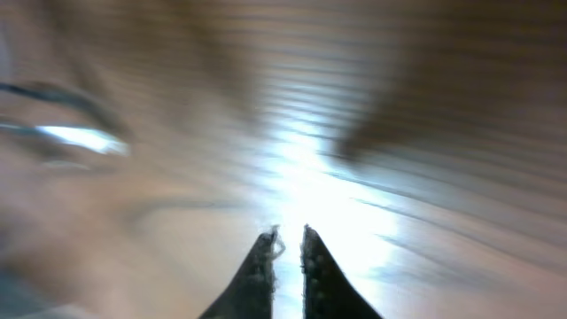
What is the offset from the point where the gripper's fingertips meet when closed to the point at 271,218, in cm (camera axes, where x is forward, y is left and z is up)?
(4.8, 0.4, 0.5)

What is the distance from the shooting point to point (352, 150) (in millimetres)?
113

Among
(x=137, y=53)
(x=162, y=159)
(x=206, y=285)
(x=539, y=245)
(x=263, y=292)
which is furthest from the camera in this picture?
(x=206, y=285)

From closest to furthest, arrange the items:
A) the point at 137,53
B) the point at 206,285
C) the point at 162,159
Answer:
the point at 137,53 < the point at 162,159 < the point at 206,285

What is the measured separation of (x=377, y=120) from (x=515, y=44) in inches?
1.74

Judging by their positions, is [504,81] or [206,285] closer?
[504,81]

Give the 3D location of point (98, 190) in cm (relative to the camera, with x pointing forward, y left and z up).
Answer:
(19.1, 12.2, -2.2)

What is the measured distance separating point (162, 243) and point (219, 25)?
140 mm

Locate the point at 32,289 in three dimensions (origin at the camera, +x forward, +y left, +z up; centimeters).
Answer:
(30.9, 27.0, -14.2)

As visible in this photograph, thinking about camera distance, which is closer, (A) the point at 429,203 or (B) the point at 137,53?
(A) the point at 429,203

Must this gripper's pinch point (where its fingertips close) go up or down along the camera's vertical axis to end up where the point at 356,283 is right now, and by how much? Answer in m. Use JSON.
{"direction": "down", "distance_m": 0.026}

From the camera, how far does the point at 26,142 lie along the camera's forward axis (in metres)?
0.202

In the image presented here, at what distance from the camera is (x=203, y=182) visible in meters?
0.151

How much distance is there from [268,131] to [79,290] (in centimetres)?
26.7

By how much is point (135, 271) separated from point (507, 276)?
0.737 feet

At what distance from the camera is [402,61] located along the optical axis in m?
0.095

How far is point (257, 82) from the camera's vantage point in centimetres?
11.8

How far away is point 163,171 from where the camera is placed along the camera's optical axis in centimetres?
15.9

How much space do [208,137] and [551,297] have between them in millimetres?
152

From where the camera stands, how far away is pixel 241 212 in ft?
0.487

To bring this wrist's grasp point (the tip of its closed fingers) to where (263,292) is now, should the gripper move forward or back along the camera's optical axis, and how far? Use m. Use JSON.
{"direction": "back", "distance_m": 0.019}

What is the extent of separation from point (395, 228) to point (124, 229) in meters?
0.175

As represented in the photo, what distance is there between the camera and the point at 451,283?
11.9cm

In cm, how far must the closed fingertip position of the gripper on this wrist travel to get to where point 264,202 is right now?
4.8

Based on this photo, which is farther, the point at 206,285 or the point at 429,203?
the point at 206,285

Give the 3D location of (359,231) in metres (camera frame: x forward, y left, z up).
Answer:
(0.126, -0.034, -0.032)

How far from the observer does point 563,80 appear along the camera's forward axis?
0.268ft
